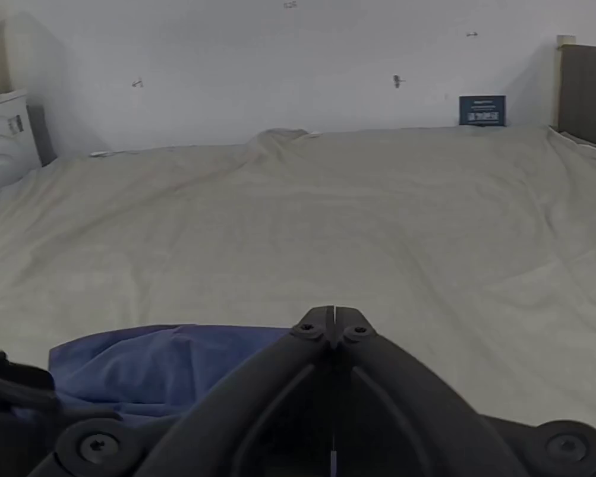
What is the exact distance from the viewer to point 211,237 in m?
0.588

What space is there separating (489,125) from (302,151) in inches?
26.89

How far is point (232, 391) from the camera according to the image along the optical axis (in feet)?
0.244

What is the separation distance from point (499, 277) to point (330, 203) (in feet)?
1.139

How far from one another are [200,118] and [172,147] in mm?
157

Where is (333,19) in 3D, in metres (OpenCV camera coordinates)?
(0.105, -0.695, 0.915)

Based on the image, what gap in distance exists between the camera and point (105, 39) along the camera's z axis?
3.453ft

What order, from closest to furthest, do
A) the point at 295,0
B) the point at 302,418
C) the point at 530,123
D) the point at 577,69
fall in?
the point at 302,418
the point at 577,69
the point at 295,0
the point at 530,123

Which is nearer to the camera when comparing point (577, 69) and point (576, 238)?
point (576, 238)

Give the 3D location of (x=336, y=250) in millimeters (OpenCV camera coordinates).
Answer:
(59, 20, 523)

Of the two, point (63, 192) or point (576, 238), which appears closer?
point (576, 238)

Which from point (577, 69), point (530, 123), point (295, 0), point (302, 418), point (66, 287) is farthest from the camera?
point (530, 123)

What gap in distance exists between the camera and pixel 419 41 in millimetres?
909

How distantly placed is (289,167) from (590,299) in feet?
2.261

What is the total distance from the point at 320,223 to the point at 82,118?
1.295 metres

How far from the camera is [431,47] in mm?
912

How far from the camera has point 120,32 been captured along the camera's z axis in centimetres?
103.1

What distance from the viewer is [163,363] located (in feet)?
1.195

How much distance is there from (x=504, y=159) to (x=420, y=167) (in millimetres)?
222

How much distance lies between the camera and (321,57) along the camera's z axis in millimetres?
991

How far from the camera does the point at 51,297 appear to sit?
457mm

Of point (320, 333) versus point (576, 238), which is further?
point (576, 238)

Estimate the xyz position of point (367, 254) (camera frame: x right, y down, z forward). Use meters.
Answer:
(0.104, 0.026, 0.503)
